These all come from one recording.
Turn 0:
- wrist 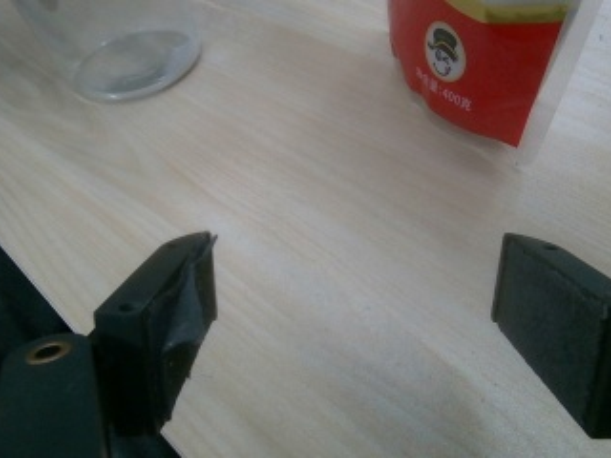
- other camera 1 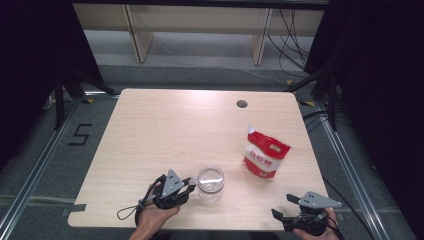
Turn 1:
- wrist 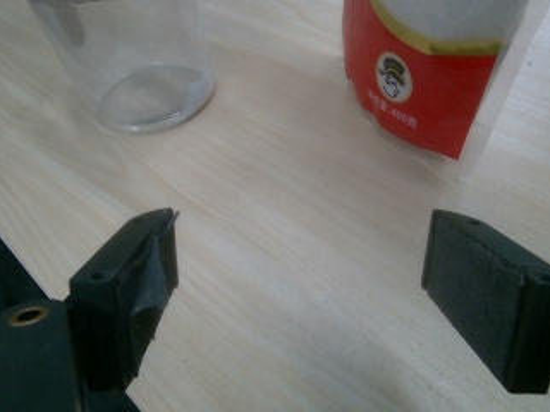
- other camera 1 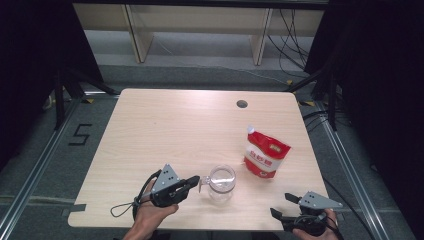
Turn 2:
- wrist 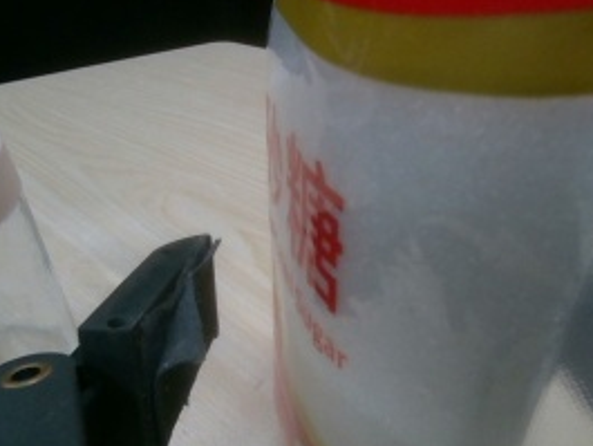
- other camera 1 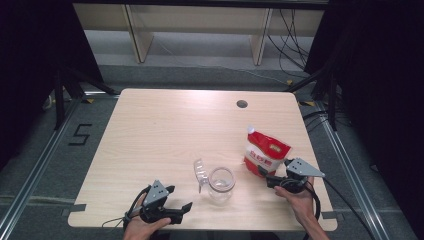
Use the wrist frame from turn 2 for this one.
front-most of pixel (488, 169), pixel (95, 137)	Pixel (488, 169).
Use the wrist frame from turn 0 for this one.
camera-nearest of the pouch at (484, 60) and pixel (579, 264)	Pixel (579, 264).
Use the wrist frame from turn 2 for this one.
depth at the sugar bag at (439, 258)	5.5 cm.
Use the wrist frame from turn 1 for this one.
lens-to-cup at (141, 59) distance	18.4 cm.
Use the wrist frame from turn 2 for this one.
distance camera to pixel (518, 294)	5.2 cm.
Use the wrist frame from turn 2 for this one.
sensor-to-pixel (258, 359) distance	19.7 cm.
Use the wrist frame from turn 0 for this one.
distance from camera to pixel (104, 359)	6.5 cm.
